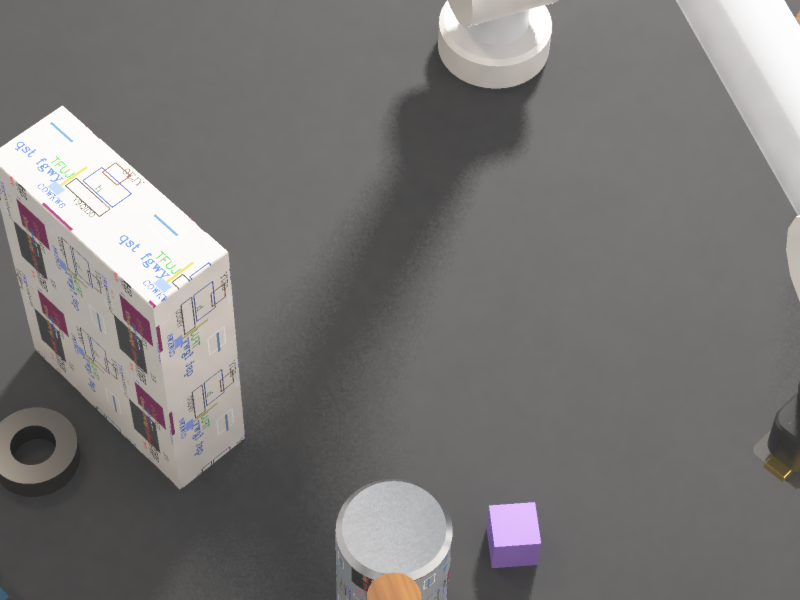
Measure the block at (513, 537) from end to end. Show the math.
Actual span ≈ 4.2 cm
Opposite edges: (511, 504), (515, 565)
Span in the image = sqrt((515 - 511)^2 + (565 - 504)^2) = 61 px
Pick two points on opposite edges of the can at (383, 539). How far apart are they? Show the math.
Actual span ≈ 7.2 cm
Opposite edges: (336, 539), (451, 539)
Span in the image = 451 - 336 = 115 px
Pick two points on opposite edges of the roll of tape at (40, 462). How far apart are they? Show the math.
Actual span ≈ 6.3 cm
Opposite edges: (40, 408), (40, 495)
Span in the image = 495 - 408 = 87 px
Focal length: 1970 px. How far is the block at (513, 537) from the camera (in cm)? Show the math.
Depth = focal length * actual span / span in the image = 1970 * 4.2 / 61 = 135.6 cm
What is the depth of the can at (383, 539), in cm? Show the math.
Depth = focal length * actual span / span in the image = 1970 * 7.2 / 115 = 123.3 cm
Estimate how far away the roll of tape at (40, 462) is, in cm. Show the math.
Depth = focal length * actual span / span in the image = 1970 * 6.3 / 87 = 142.7 cm
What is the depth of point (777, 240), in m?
1.511
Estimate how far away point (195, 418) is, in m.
1.326
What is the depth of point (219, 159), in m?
1.545
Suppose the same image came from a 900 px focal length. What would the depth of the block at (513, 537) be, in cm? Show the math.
Depth = focal length * actual span / span in the image = 900 * 4.2 / 61 = 62.0 cm
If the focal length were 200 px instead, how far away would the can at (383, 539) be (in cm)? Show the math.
Depth = focal length * actual span / span in the image = 200 * 7.2 / 115 = 12.5 cm
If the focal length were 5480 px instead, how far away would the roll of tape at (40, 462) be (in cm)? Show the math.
Depth = focal length * actual span / span in the image = 5480 * 6.3 / 87 = 396.8 cm
